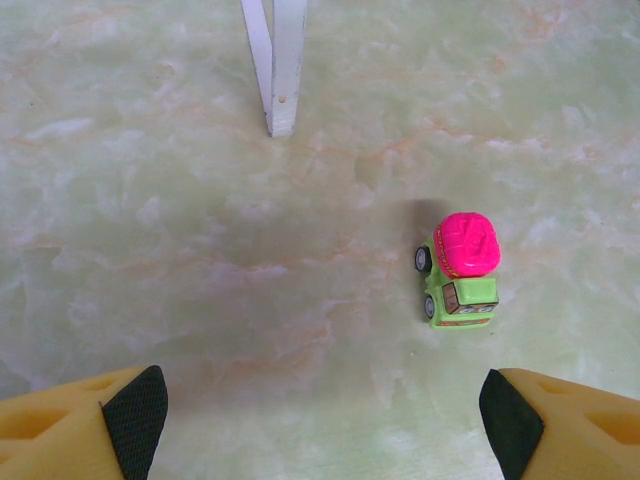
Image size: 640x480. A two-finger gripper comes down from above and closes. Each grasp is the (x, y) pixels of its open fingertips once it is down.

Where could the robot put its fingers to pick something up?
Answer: [[401, 279], [494, 273]]

